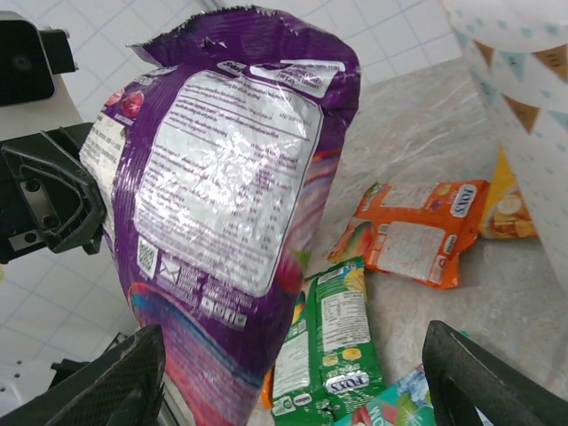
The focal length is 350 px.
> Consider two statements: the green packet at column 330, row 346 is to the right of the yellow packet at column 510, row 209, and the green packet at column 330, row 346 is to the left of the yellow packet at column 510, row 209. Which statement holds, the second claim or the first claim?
the second claim
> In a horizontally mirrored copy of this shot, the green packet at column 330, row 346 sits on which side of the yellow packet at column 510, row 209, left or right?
right
